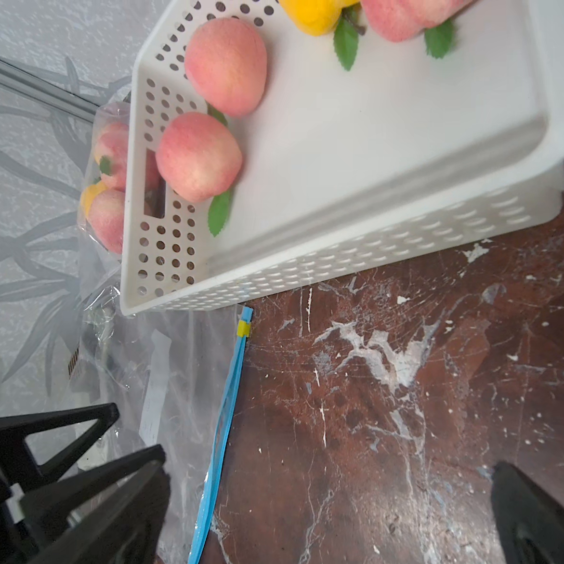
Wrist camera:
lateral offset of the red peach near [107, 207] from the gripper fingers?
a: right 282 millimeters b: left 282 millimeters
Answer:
b
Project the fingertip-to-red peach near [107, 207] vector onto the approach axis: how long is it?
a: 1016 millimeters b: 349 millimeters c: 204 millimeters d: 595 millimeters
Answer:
b
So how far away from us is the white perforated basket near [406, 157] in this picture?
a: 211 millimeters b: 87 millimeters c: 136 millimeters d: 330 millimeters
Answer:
a
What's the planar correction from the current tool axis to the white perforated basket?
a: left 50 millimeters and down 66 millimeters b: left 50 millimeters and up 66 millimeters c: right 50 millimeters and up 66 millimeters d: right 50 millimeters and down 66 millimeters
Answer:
c
